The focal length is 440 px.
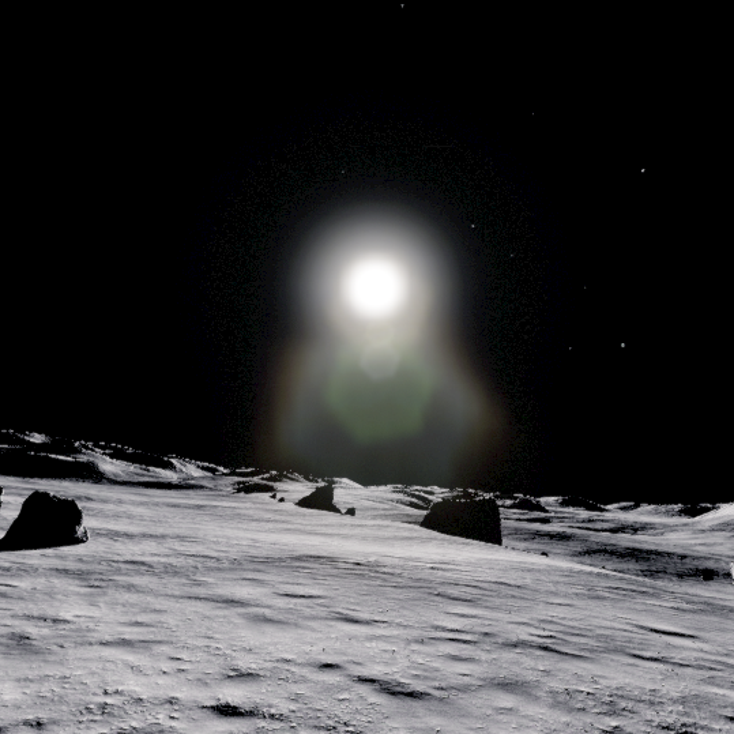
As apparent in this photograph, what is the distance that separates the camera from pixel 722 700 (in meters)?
6.94

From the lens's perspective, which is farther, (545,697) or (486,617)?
(486,617)

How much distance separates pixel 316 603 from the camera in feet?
35.8

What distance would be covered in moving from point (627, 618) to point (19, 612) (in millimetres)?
14814

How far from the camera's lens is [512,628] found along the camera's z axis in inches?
392

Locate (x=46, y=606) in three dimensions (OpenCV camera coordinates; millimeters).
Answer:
(-6334, 4818, 9081)

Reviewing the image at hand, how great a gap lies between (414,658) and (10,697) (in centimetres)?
548

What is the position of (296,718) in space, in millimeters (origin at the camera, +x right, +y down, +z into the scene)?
(-805, 4090, 5244)

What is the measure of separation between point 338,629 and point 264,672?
8.78ft

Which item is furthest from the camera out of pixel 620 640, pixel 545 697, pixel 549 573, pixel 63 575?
pixel 549 573

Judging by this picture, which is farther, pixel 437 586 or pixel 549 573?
pixel 549 573

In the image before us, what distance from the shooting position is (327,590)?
12.7m

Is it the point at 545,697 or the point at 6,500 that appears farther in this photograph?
the point at 6,500

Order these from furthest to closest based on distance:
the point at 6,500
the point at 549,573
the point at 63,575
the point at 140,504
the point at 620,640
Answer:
the point at 140,504, the point at 6,500, the point at 549,573, the point at 63,575, the point at 620,640

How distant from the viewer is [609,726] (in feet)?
18.7

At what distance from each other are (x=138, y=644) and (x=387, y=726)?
14.4 ft

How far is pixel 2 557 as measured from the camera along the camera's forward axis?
48.9 ft

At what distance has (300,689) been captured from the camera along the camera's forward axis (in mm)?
6015

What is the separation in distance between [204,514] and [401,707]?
187 ft

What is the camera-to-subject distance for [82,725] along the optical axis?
4730 millimetres

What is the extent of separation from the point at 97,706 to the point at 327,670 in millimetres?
2985

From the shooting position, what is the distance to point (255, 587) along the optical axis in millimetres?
12490

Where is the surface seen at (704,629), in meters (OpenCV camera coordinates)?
(9.80, 7.70, 12.66)
